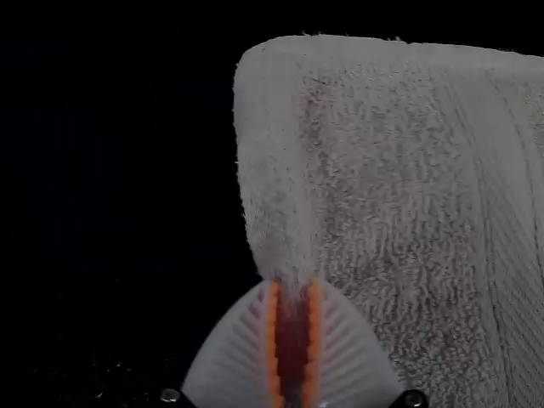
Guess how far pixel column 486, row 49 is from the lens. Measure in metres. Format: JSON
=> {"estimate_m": 0.142}
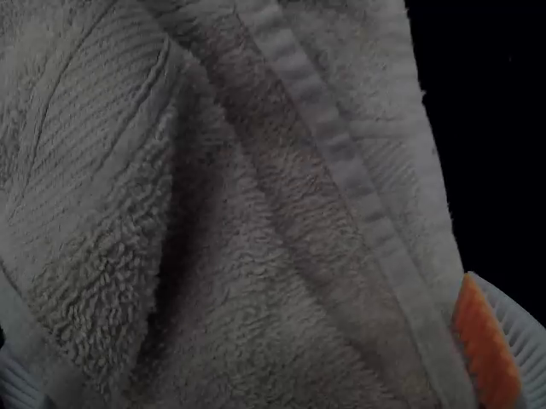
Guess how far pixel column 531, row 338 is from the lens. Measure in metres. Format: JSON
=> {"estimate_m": 0.106}
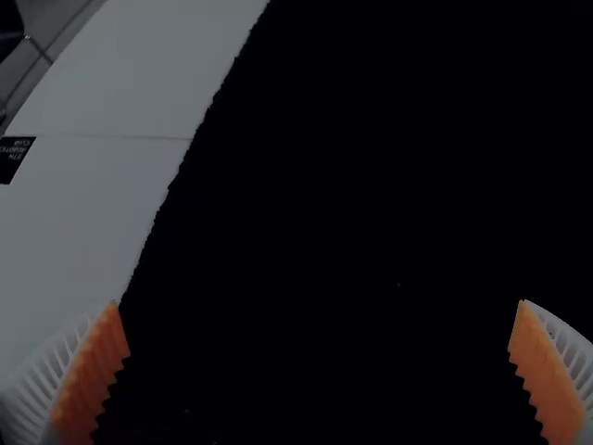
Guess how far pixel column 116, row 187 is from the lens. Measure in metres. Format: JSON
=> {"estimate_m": 0.302}
